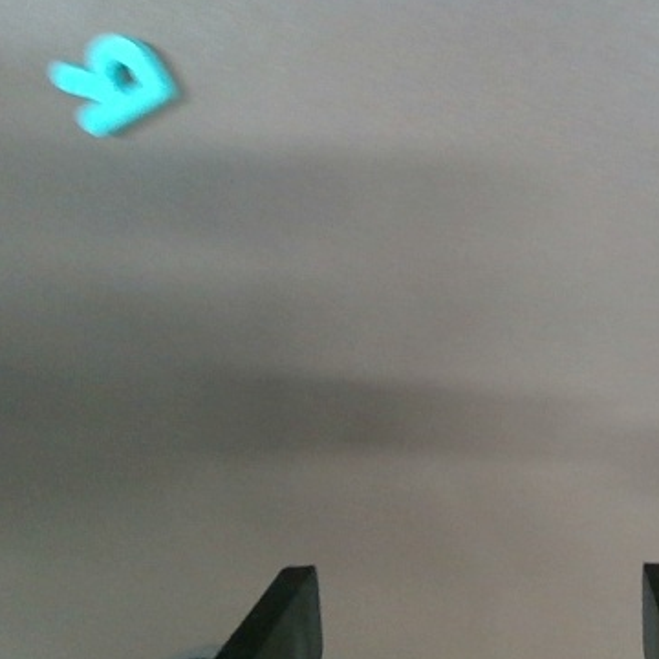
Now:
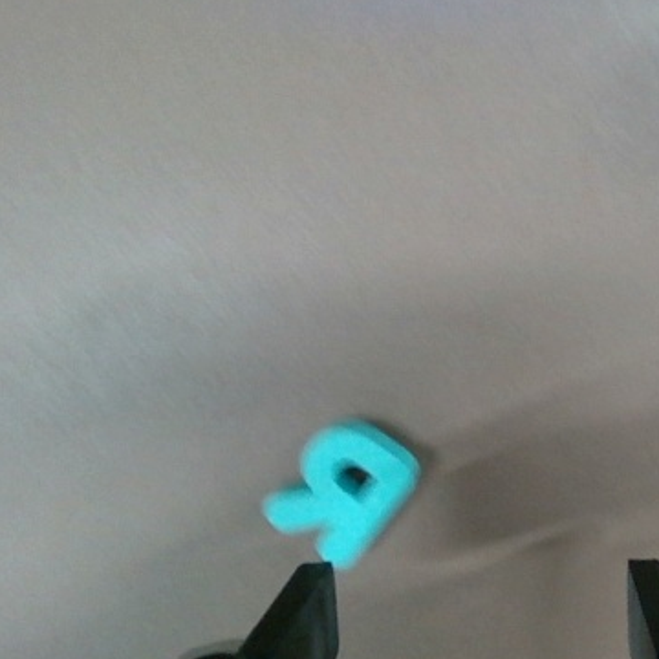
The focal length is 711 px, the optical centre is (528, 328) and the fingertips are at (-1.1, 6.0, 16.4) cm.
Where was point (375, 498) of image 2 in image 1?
[135, 95]
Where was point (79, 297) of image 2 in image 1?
out of view
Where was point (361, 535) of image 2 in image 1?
[117, 116]
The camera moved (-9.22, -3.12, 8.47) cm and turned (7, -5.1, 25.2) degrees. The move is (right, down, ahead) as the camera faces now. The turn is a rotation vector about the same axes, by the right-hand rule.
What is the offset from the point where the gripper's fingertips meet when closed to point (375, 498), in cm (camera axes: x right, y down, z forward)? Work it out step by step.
In image 1: (135, 95)
Lens distortion: small
Without the rotation = (135, 95) rotated by (-7, 5.1, -25.2) degrees = (179, 356)
Parallax in x = 179 - 375 = -196 px
Pixels from centre = 179 - 528 = -349 px
Depth = (focal length · move right - pixels from centre · move ahead) / parallax = (711 · (-9.22) - (-349) · 8.47) / (-196) = (-6555.42 - (-2956.03)) / (-196) = -3599.39 / (-196) = 18.4 cm
Right of the camera = (x - centre x) · depth / focal length = (375 - 528) · 18.4 / 711 = -4.0 cm
Down from the camera = (y - centre y) · depth / focal length = (498 - 328) · 18.4 / 711 = 4.4 cm
Offset = (right, down, depth) - fingertips = (-4.0, 4.4, 18.4) - (-1.1, 6.0, 16.4) = (-2.9, -1.6, 2.0) cm
Between the fingers? no
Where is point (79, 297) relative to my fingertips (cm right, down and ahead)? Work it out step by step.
In image 1: out of view, so can't triangulate
Estimated depth ≈ 17.2 cm
Right of the camera = (x - centre x) · depth / focal length = (79 - 528) · 17.2 / 711 = -10.9 cm
Down from the camera = (y - centre y) · depth / focal length = (297 - 328) · 17.2 / 711 = -0.7 cm
Offset = (right, down, depth) - fingertips = (-10.9, -0.7, 17.2) - (-1.1, 6.0, 16.4) = (-9.8, -6.7, 0.8) cm
Between the fingers? no
